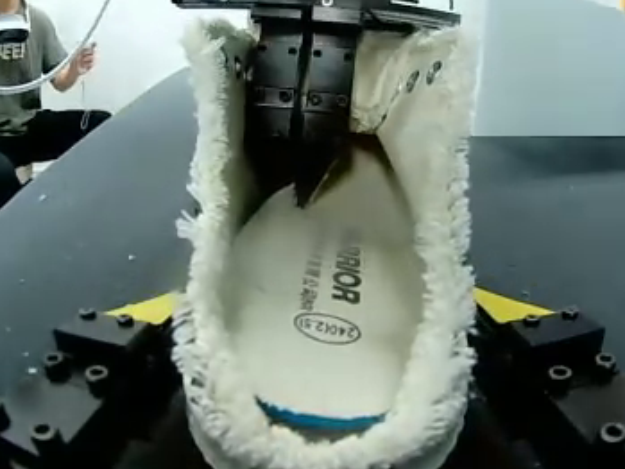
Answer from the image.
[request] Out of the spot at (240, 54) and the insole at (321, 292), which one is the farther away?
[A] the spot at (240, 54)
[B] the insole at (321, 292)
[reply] A
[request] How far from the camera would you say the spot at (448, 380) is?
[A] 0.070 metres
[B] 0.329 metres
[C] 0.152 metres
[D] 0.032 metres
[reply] A
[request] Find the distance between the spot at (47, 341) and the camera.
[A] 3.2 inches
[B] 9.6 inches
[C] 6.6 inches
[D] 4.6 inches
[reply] D
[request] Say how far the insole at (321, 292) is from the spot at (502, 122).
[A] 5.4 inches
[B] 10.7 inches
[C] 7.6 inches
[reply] B
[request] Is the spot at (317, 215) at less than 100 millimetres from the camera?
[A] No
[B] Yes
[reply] A
